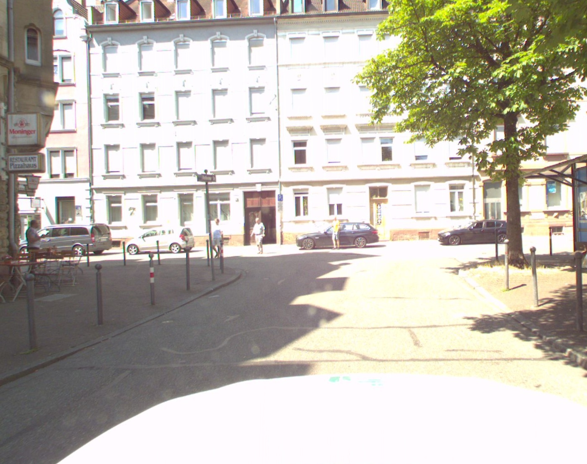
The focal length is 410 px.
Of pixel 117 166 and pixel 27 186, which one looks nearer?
pixel 27 186

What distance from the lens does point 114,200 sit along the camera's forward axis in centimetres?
3121

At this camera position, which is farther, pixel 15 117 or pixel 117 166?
pixel 117 166

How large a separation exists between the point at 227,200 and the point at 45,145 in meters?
19.8

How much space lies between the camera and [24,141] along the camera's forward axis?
10.2m

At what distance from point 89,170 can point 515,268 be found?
29801mm

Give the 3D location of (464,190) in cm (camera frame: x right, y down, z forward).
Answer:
(1177, -277, 2630)

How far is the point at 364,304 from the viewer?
294 inches

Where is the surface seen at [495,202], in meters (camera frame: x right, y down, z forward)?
(13.83, -1.99, 25.88)

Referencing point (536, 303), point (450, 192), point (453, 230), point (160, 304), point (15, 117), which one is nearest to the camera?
point (536, 303)

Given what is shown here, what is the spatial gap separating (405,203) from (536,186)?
29.0 feet

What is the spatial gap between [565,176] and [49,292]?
14.8 meters

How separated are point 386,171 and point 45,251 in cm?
2020

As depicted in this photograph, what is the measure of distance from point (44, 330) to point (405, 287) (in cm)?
653

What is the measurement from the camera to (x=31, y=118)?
1015 centimetres

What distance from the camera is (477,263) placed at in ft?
37.4

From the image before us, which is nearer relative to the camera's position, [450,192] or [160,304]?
[160,304]

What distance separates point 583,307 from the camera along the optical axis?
19.3 ft

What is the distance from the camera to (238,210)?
29.2 meters

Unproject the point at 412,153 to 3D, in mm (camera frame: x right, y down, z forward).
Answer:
(8204, -5315, 26709)

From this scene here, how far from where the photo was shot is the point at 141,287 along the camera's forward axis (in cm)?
1074

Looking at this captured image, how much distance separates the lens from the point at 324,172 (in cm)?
2797

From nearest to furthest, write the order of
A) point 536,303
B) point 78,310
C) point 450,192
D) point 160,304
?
point 536,303, point 78,310, point 160,304, point 450,192
